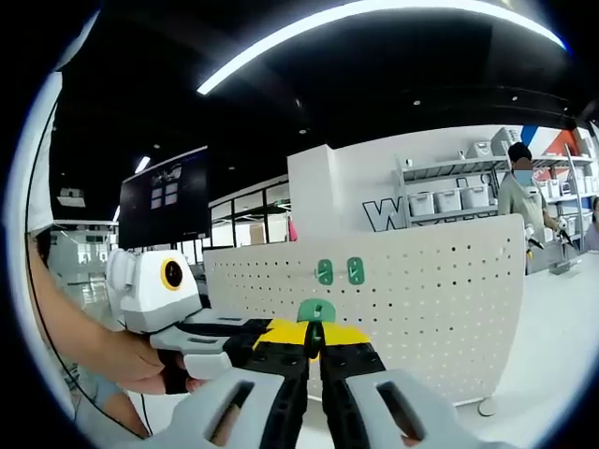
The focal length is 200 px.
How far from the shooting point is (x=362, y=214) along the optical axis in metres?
2.766

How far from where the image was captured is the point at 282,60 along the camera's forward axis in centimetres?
143.4

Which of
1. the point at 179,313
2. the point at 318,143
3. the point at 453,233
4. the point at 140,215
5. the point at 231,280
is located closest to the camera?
the point at 179,313

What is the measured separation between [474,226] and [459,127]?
3074 mm

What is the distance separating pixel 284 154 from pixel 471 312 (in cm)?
339.9

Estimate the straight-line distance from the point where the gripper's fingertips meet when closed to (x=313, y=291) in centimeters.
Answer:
21.6

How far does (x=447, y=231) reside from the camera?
0.778 ft

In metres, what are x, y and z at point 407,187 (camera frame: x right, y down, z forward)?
(1.347, -0.579, 2.462)

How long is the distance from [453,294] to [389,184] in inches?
103.26

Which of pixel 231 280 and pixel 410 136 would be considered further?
pixel 410 136

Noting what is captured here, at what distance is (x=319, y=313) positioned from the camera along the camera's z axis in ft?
0.400

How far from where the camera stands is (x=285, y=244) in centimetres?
36.3

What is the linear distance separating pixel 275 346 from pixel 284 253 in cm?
29.2

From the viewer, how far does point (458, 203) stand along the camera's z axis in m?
1.711

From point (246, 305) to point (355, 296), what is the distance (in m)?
0.256

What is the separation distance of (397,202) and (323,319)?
274.2 cm

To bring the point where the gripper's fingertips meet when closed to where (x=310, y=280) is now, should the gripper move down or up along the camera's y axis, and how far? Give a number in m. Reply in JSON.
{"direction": "down", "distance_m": 0.033}

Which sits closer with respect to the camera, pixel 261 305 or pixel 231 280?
pixel 261 305

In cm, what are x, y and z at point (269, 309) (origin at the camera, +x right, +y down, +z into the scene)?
(-8.5, 16.6, 38.3)

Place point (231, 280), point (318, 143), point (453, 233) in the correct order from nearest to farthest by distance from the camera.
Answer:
point (453, 233), point (231, 280), point (318, 143)

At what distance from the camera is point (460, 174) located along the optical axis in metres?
2.090

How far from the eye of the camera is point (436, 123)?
2.135 m

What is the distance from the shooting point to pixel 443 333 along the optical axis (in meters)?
0.230

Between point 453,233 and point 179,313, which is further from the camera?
point 453,233

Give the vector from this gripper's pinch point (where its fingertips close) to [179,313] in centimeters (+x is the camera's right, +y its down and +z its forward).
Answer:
(-12.2, 1.6, 0.3)

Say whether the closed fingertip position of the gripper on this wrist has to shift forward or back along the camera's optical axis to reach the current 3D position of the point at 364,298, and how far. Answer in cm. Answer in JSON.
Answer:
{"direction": "forward", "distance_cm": 16.7}

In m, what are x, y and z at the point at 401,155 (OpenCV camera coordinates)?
(1.319, -1.058, 2.488)
